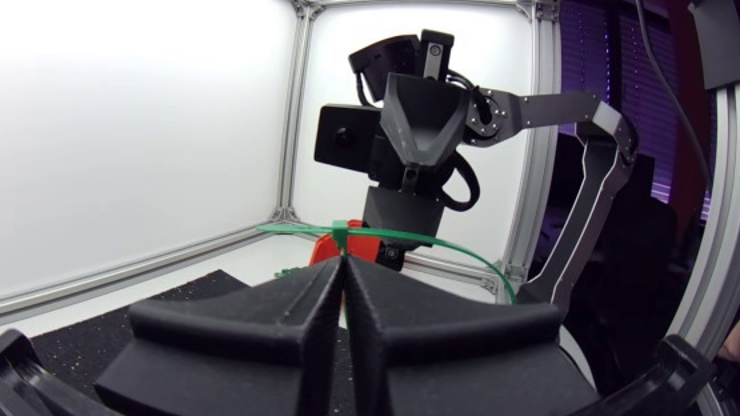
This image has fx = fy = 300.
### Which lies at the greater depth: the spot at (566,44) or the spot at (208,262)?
the spot at (566,44)

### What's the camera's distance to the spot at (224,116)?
around 68.3 cm

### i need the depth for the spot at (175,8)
around 44.3 cm

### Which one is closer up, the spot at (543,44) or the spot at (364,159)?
the spot at (364,159)

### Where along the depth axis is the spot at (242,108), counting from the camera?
around 73.3 cm

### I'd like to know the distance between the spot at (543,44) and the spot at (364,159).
around 68.1 cm

